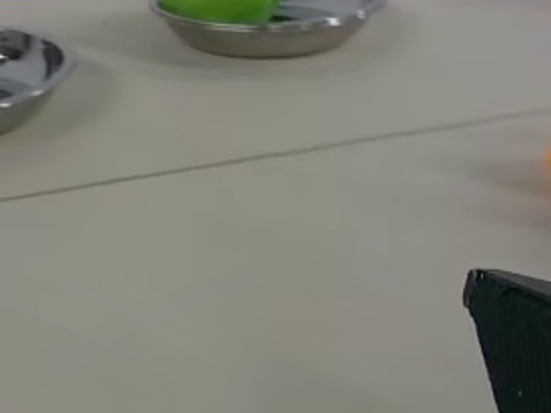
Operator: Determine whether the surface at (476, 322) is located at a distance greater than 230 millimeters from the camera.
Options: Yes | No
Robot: No
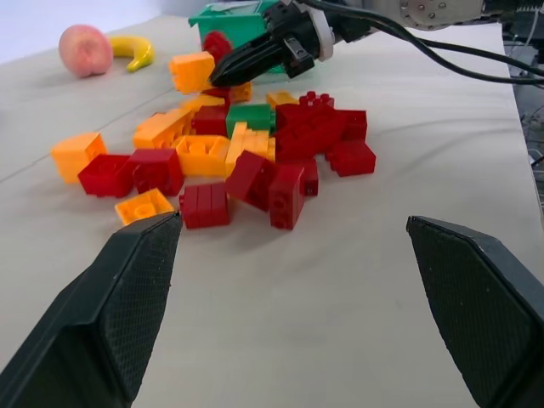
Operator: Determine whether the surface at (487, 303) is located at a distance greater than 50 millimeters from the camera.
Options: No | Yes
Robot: Yes
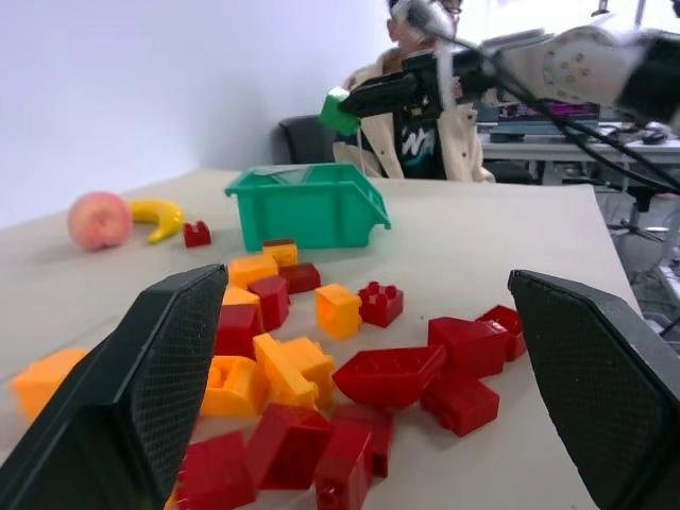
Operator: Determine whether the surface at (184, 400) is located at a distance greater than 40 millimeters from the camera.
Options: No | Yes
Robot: Yes
